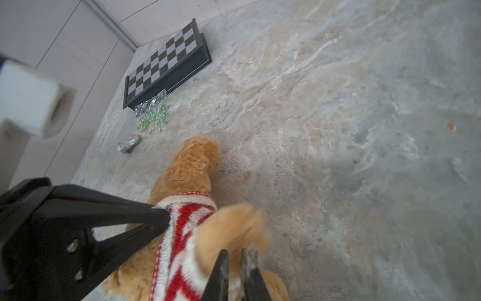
1 inch forward along the gripper axis — would that still leave it short of the sleeve at pixel (182, 224)? Yes or no?
yes

Is the gripper to the left of the sleeve at pixel (182, 224) in the image? Yes or no?
no

